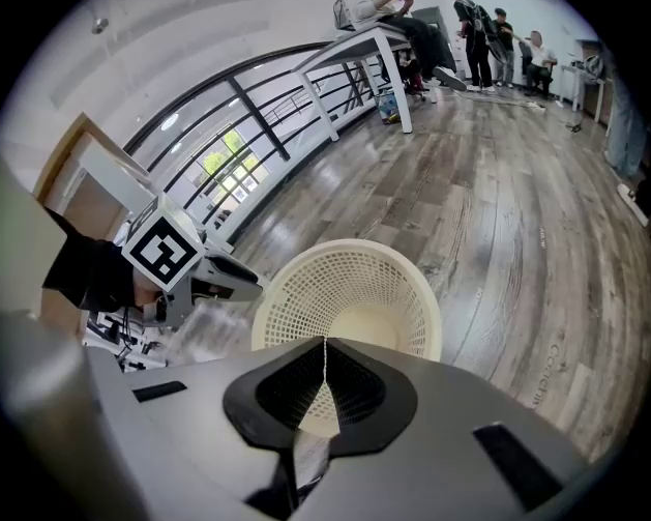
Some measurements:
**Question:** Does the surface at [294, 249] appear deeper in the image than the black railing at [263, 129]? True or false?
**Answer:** false

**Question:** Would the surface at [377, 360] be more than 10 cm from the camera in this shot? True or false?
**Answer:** false

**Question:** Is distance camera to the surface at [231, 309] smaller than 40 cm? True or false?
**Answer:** false

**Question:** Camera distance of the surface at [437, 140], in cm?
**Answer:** 66.8 cm

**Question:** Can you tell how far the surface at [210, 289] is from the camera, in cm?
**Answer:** 17.8 cm

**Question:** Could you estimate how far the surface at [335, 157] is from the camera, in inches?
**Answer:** 41.0 in

